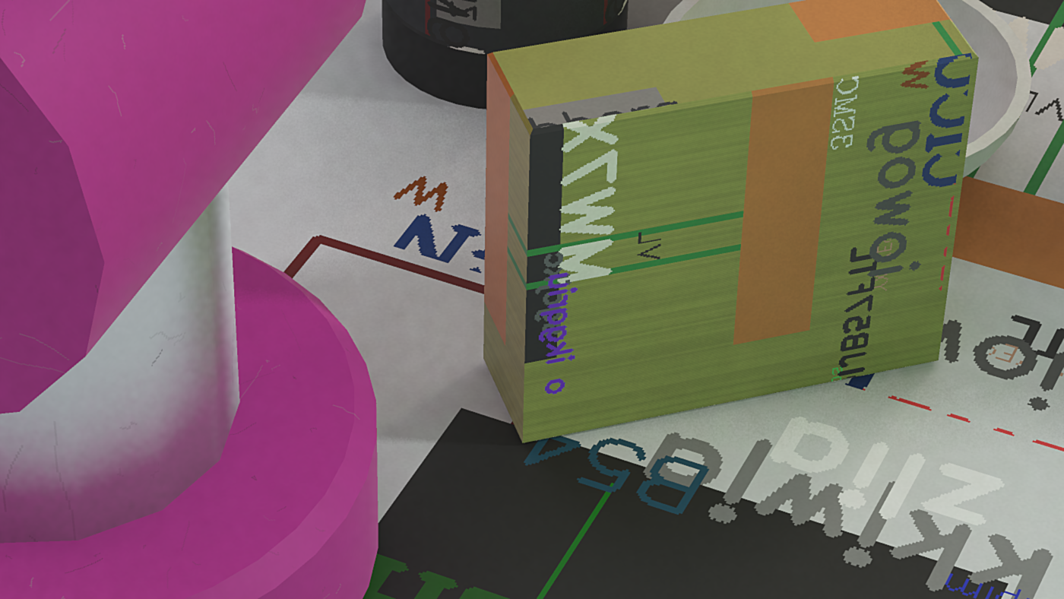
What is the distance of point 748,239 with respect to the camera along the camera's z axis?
0.605 metres

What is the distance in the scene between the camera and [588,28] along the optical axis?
2.298 feet

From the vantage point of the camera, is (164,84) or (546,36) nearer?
(164,84)

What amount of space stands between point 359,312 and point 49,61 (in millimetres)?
197

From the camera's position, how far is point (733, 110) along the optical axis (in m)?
0.584

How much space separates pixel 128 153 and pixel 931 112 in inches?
7.27

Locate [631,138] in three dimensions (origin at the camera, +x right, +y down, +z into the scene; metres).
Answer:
(0.018, -0.029, 0.581)

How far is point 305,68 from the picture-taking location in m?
0.534

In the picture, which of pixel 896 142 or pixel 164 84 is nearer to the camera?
pixel 164 84

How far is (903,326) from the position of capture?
63.3 centimetres

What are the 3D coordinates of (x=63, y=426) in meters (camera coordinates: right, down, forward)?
(-0.078, 0.021, 0.532)

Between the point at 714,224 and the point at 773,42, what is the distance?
0.118ft

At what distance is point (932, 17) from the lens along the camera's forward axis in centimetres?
60.3

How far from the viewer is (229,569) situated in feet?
1.784

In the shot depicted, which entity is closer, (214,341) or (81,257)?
(81,257)

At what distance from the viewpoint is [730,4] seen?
70.9 cm

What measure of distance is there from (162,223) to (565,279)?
12.3cm
